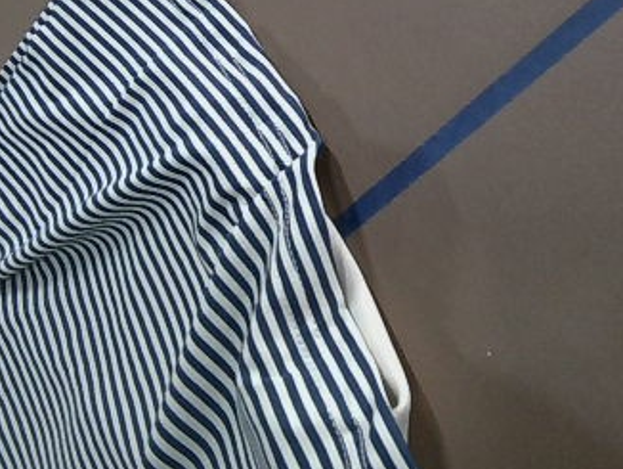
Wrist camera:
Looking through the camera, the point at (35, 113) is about 17.6 inches away.
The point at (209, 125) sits 14.2 inches from the camera.
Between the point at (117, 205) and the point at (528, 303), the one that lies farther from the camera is the point at (117, 205).
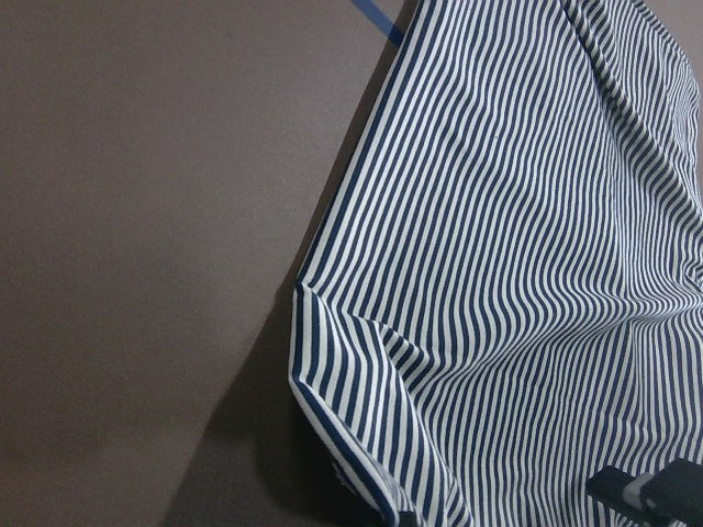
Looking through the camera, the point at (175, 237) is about 7.4 inches away.
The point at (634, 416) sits 12.7 inches from the camera.
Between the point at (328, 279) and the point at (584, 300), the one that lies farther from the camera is the point at (584, 300).
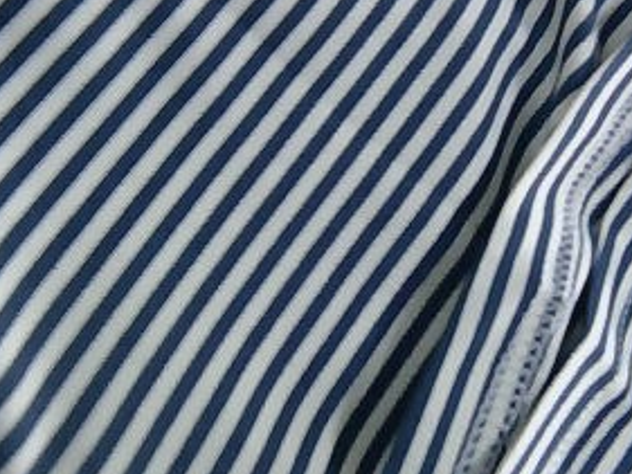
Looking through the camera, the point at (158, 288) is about 7.1 inches away.
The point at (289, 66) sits 7.9 inches from the camera.
